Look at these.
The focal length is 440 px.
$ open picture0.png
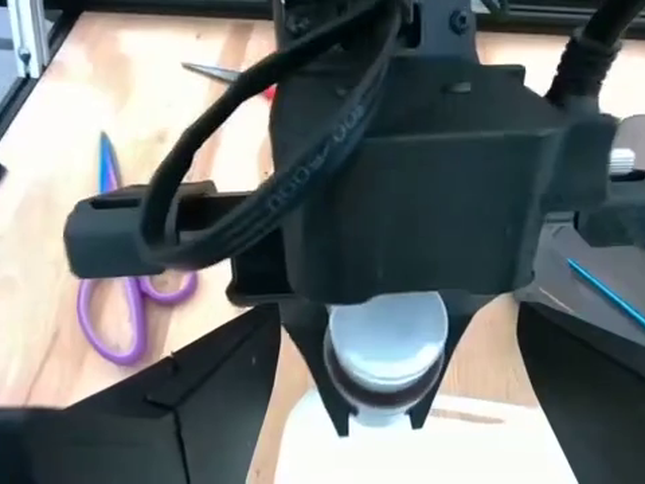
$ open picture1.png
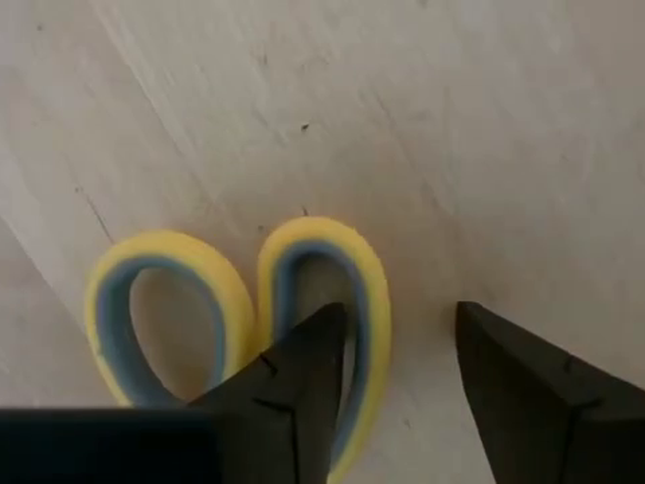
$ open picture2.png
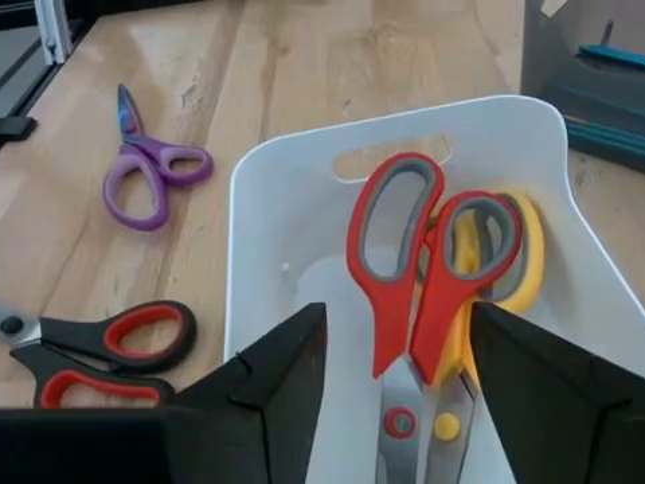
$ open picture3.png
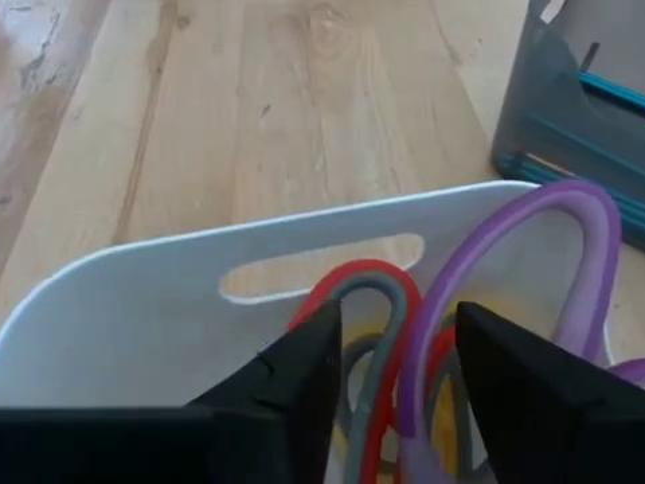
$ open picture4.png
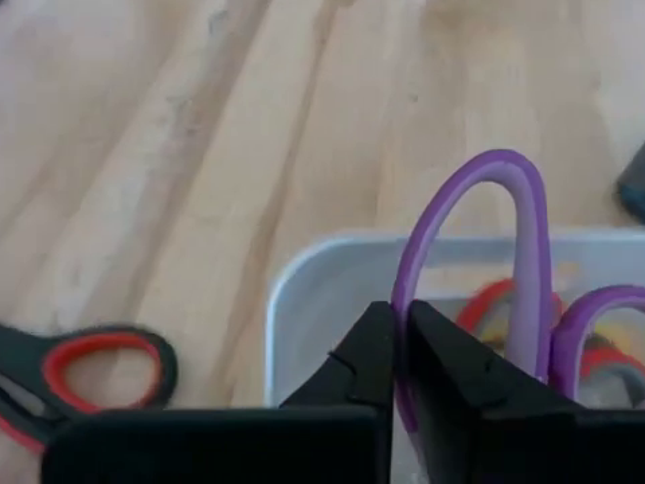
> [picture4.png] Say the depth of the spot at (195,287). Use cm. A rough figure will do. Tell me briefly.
Depth: 19 centimetres.
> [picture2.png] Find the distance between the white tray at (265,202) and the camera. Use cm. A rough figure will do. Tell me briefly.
Depth: 20 centimetres.
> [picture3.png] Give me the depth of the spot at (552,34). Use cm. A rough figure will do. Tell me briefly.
Maybe 17 centimetres.
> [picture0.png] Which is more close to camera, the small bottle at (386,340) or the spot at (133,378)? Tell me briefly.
The spot at (133,378), by the look of it.
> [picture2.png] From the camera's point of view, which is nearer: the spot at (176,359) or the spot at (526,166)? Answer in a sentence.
That would be the spot at (526,166).
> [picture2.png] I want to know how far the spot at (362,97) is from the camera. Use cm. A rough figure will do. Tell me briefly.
Maybe 34 centimetres.
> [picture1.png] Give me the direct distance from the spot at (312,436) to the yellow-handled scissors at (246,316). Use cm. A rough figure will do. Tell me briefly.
Just about 3 centimetres.
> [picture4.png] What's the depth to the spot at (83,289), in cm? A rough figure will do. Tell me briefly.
19 centimetres.
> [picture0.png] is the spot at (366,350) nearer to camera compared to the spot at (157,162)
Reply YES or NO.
YES
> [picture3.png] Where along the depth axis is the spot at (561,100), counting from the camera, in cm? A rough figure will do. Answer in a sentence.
It's 20 centimetres away.
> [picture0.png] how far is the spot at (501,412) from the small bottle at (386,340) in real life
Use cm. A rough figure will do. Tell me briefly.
Close to 11 centimetres.
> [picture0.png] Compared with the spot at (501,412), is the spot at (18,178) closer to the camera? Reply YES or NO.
NO
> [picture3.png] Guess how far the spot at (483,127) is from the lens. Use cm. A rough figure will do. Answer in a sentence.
That's 25 centimetres.
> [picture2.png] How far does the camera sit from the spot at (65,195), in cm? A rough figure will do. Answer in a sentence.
It's roughly 33 centimetres from the lens.
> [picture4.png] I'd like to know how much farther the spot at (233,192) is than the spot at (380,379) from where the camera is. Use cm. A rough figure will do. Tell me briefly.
by 16 centimetres
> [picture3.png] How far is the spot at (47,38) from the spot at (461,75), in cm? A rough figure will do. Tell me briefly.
Looks like 27 centimetres.
